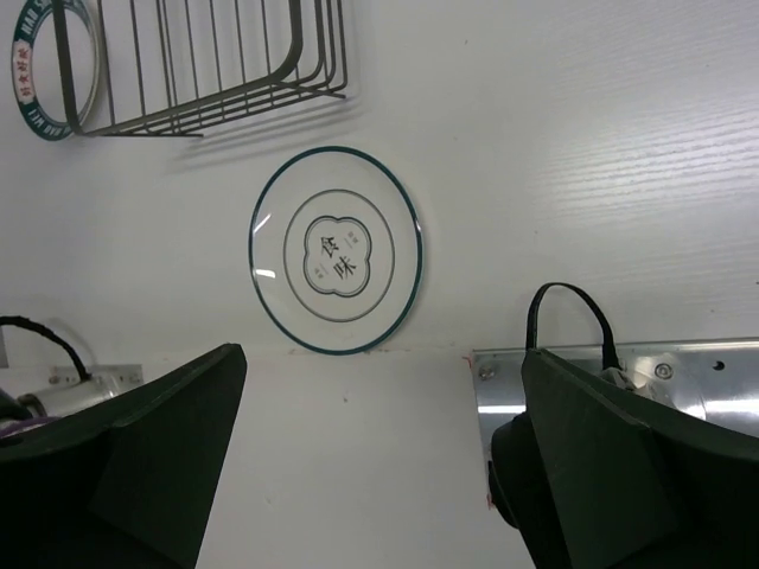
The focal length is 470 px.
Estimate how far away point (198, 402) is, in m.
0.113
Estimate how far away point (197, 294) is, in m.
0.510
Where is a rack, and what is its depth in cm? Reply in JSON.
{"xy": [191, 65], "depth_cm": 47.7}
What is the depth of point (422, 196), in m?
0.379
